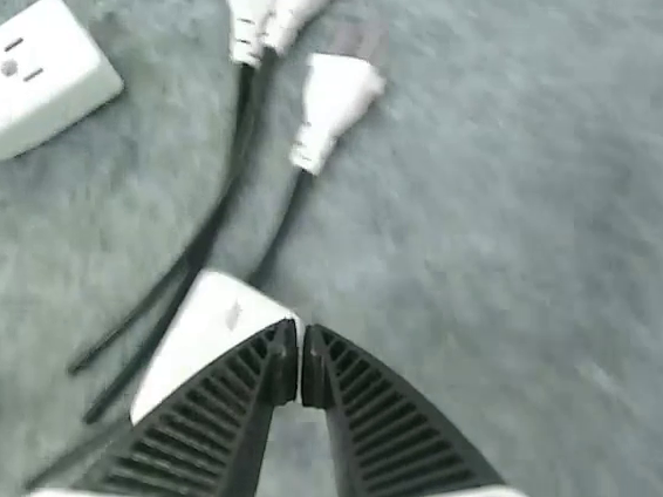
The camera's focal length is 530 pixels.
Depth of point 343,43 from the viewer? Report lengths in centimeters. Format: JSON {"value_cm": 20.1}
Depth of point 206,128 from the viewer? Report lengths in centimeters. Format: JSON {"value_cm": 19.2}
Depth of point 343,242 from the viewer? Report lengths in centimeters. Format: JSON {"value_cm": 18.7}
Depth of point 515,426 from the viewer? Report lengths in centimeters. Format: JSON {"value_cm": 17.8}
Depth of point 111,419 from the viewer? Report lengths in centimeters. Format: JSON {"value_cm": 17.0}
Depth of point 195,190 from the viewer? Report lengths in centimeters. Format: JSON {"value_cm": 19.0}
